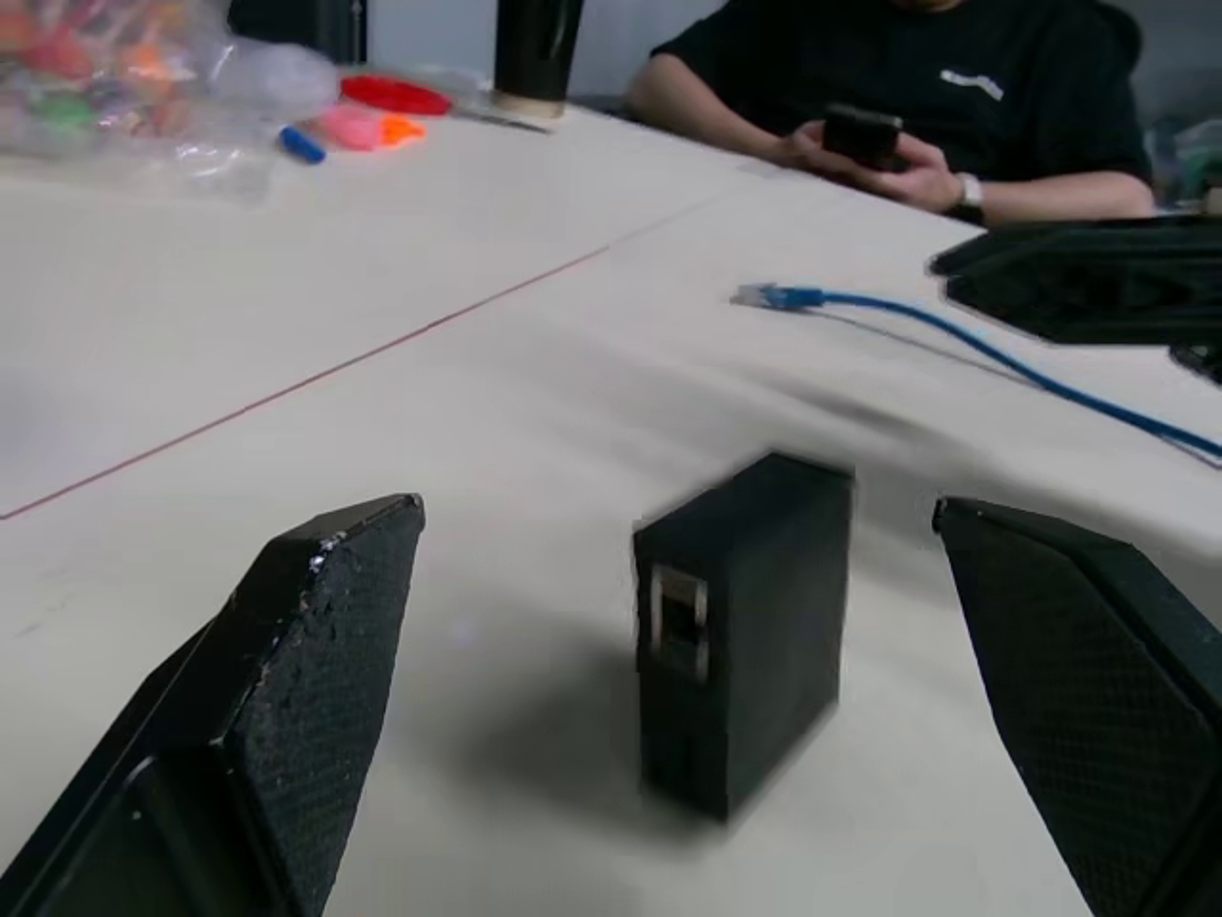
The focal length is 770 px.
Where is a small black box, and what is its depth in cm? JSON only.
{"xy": [747, 650], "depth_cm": 12.4}
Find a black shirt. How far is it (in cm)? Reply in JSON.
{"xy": [898, 94], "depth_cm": 90.1}
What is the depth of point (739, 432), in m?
0.252
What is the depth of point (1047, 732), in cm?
7.8
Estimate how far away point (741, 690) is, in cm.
12.5
